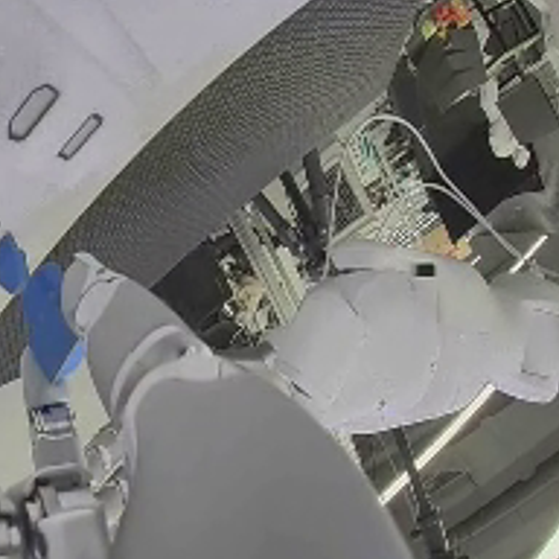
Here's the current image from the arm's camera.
- Looking at this photo, what's the depth of pixel (216, 120)?
A: 117.4 cm B: 16.1 cm C: 31.2 cm D: 60.5 cm
- C
- Tell me how far into the scene pixel (176, 231) sits, measured from the camera.
A: 49.5 cm B: 23.5 cm
- A
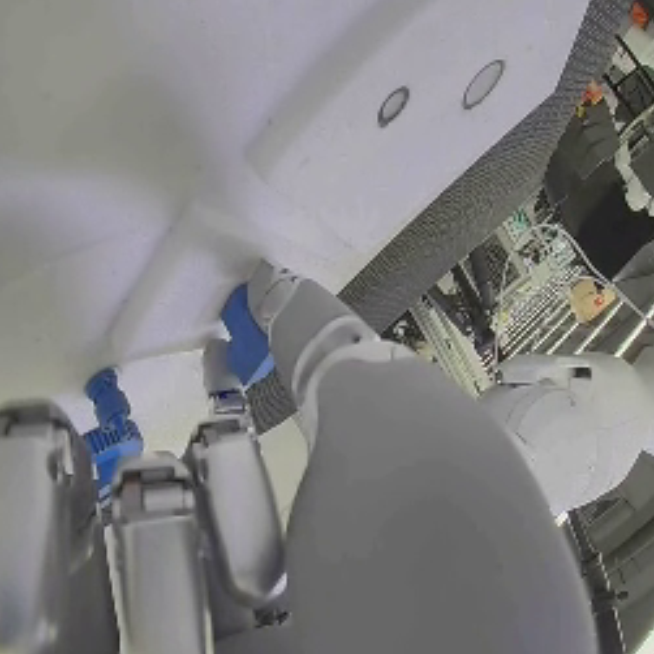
- Looking at this photo, what's the depth of pixel (605, 259)?
A: 278.1 cm B: 96.7 cm C: 164.0 cm D: 57.0 cm
- A
- Tell me how far into the scene pixel (100, 175) sits, measured from the camera.
A: 4.1 cm B: 6.7 cm
- B
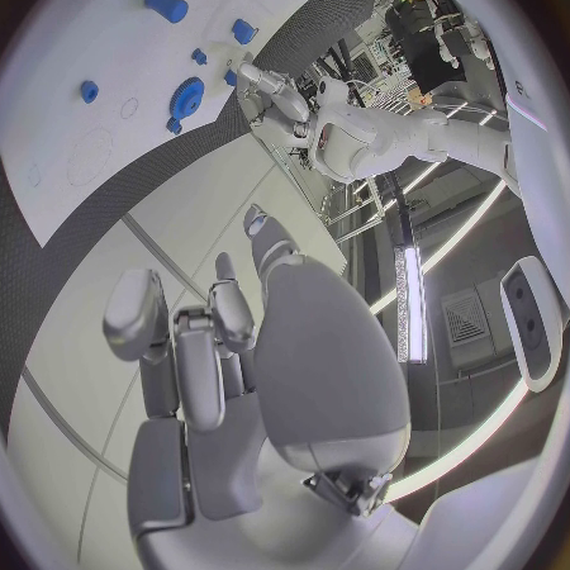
- Looking at this photo, what's the depth of pixel (170, 139)?
A: 24.6 cm B: 11.8 cm
- A
- Tell me how far into the scene pixel (194, 166) sits, measured from the camera.
A: 157.0 cm B: 90.1 cm
- B
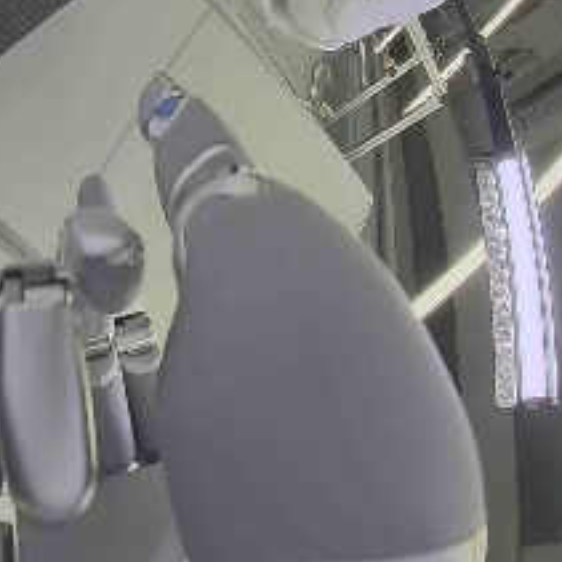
- Looking at this photo, what's the depth of pixel (73, 51)?
A: 171.0 cm B: 48.5 cm C: 91.0 cm
- C
- Tell me how far into the scene pixel (496, 110) sits, measured from the camera.
A: 287.1 cm B: 597.8 cm C: 137.9 cm D: 66.2 cm
- D
